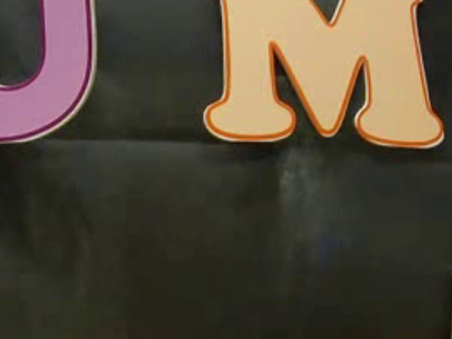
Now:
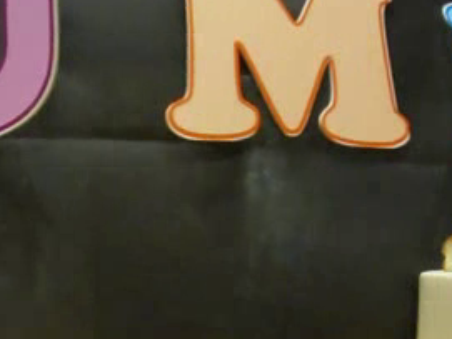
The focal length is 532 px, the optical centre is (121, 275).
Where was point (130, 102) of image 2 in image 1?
[168, 104]
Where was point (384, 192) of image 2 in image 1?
[419, 192]
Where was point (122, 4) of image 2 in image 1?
[158, 6]
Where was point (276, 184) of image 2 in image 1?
[311, 184]
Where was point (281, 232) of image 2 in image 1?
[317, 232]
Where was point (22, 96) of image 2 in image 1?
[61, 98]
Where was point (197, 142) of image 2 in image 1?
[234, 143]
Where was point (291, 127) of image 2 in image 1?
[326, 128]
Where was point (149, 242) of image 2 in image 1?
[188, 243]
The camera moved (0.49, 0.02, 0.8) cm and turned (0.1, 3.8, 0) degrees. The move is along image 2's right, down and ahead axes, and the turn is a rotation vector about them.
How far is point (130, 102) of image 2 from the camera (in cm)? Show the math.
In image 1: (168, 104)
Lens distortion: too large to triangulate
Depth ~ 60.2 cm
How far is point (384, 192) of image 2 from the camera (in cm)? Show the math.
In image 1: (419, 192)
Lens distortion: too large to triangulate
Depth ~ 63.9 cm
